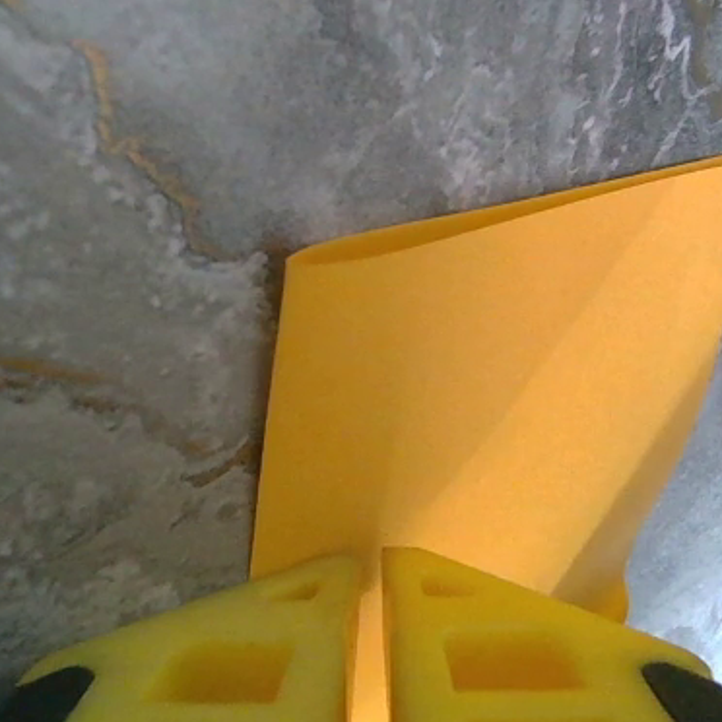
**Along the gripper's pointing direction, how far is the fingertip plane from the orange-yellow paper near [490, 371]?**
Approx. 1.1 cm.

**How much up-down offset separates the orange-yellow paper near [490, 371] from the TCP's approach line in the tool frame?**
Up 2.5 cm.

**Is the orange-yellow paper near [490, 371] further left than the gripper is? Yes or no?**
No.

